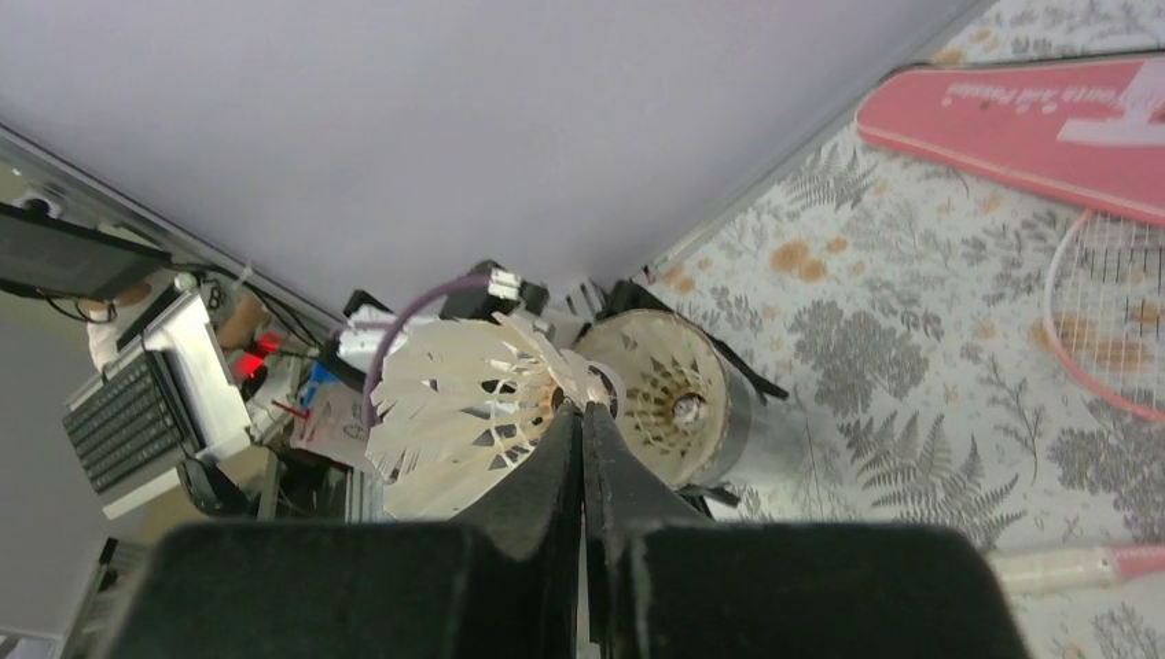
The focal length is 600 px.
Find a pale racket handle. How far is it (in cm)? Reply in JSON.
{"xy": [1054, 570], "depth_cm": 39.2}
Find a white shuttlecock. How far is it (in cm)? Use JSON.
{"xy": [657, 350], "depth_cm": 22.3}
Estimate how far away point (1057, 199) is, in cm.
53.6
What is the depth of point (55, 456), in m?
1.973
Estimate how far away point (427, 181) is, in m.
0.761
